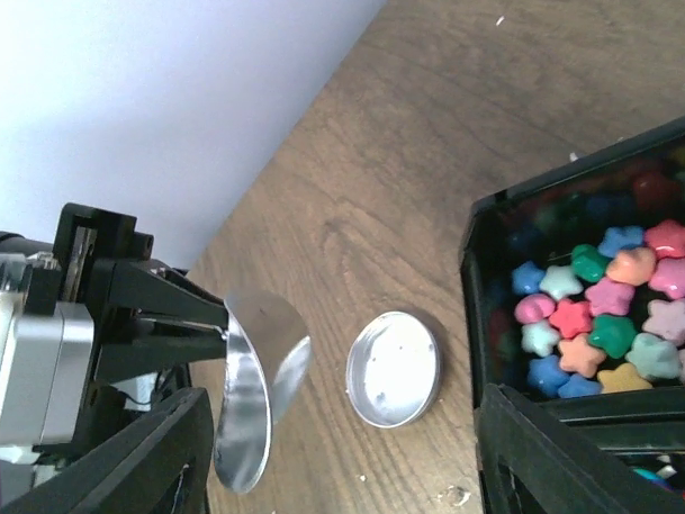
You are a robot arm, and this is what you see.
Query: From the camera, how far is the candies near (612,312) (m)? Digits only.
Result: 0.236
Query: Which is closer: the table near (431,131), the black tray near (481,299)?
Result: black tray
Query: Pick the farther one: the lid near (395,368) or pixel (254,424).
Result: lid near (395,368)
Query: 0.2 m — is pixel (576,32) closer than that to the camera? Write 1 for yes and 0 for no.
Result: 0
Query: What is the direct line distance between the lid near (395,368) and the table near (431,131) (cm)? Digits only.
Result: 22.1
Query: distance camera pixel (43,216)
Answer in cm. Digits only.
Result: 62.7
